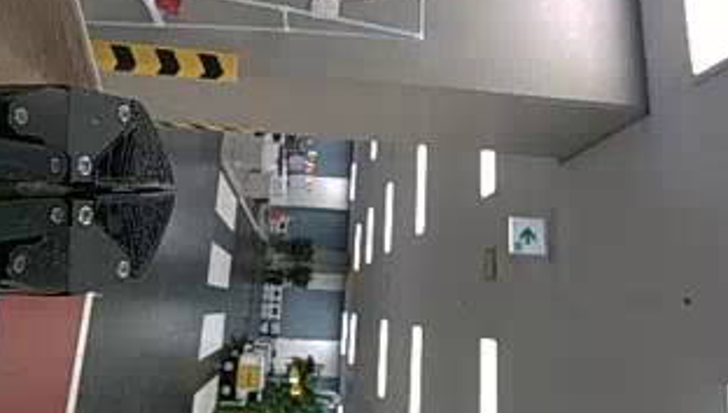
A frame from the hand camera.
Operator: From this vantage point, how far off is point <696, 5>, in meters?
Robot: Depth: 2.119 m.
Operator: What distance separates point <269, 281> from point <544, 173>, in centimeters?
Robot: Straight line: 1124.5 cm.
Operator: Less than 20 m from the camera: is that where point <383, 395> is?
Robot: Yes
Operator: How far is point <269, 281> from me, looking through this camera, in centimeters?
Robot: Looks like 1374.0 cm.
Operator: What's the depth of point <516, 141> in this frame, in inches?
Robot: The camera is 112.5 in from point <516, 141>.
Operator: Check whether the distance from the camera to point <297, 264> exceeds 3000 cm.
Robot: No
